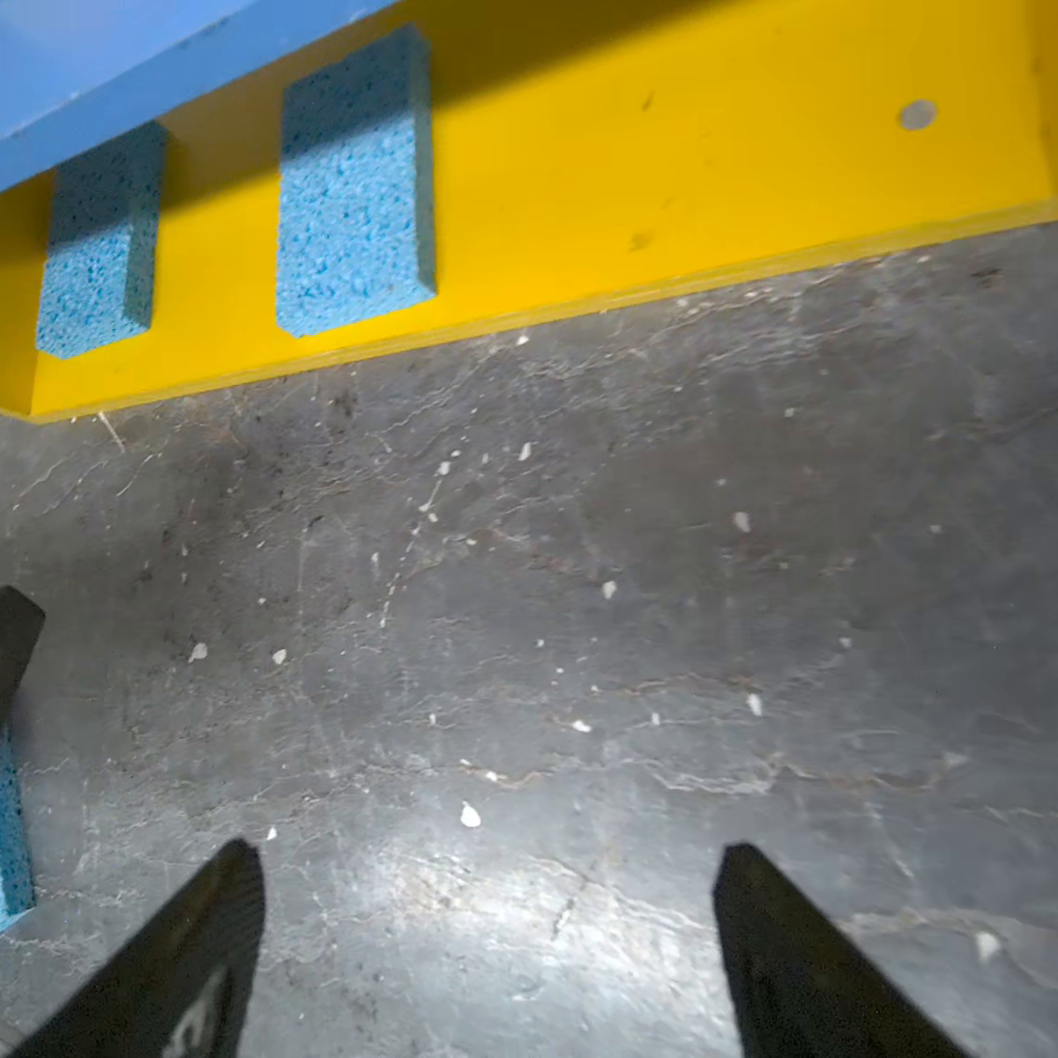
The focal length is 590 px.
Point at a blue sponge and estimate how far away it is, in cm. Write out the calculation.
Location: (354, 262)
Edge pixels: (350, 56), (356, 321)
Size in pixels = √((356 − 350)² + (321 − 56)²) = 265 px
Physical size ≈ 11.8 cm
Distance = focal length × physical size / size in pixels = 590 × 11.8 / 265 = 26.3 cm
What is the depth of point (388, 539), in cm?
26.0
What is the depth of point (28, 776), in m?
0.333
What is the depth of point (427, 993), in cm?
22.5
